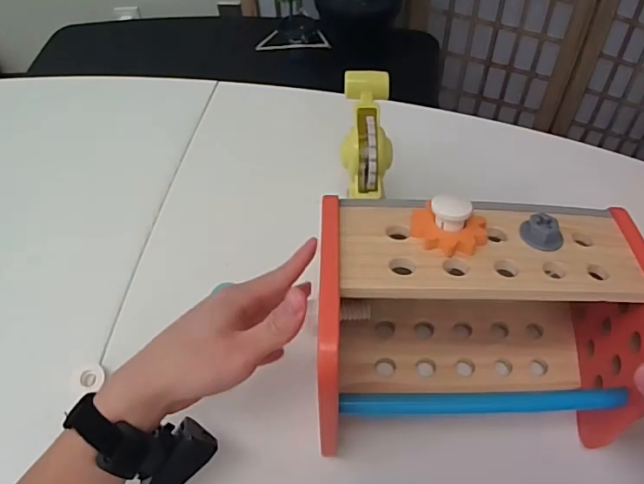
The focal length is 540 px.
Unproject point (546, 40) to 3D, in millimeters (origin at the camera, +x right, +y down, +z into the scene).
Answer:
(530, -486, 1122)

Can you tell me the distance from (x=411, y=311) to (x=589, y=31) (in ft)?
3.216

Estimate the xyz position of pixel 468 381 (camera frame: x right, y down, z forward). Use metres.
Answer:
(0.128, 0.117, 0.439)

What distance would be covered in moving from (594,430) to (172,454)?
14.03 inches

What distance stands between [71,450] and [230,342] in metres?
0.128

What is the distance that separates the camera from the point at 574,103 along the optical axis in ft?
4.093

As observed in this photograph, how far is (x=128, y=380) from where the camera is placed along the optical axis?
1.038ft

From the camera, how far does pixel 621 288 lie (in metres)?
0.330

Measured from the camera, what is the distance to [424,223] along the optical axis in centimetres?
36.3

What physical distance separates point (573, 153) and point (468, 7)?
62.9cm

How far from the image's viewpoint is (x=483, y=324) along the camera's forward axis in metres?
0.465

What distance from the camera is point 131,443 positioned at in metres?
0.313

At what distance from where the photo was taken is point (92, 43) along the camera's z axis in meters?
1.299

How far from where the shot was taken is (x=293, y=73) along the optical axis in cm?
117.6

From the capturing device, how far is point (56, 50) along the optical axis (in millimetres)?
1272

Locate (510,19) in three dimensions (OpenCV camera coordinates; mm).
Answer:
(435, -522, 1106)
